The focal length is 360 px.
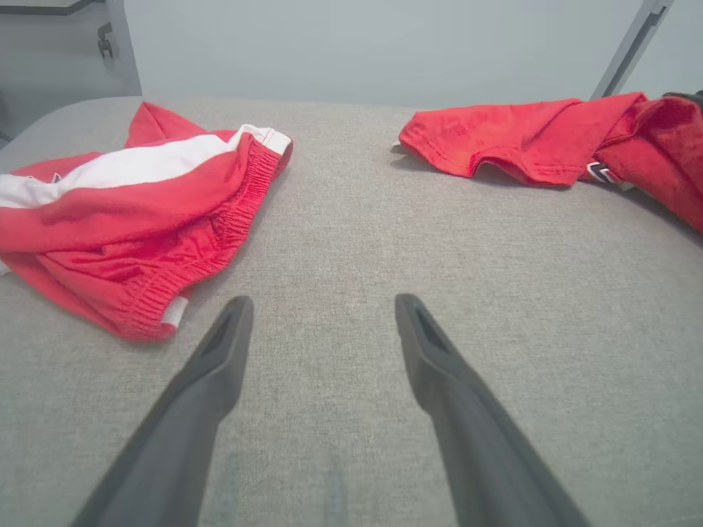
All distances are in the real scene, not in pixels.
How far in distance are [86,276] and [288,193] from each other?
14.6cm

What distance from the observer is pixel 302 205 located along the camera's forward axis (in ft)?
0.878

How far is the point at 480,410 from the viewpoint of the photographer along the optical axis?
68 mm

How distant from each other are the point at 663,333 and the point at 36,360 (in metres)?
0.369

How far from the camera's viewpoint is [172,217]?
198 mm

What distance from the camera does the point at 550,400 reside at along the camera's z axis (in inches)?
7.98

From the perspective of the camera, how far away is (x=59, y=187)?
0.613 ft

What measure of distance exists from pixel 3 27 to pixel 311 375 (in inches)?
112.40

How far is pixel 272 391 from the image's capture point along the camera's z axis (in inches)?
7.03

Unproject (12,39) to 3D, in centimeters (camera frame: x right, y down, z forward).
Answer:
(-177.3, -117.8, 166.5)

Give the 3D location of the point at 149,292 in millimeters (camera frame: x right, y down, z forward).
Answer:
(-97, 14, 167)

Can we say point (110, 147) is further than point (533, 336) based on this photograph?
Yes

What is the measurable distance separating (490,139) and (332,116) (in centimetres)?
17.2

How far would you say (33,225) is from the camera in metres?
0.184

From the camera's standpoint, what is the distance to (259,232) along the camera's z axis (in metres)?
0.241

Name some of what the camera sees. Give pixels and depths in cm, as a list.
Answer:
- red garment (520, 135): 31.8 cm

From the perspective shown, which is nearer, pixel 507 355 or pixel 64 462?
pixel 64 462

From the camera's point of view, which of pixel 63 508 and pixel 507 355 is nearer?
pixel 63 508
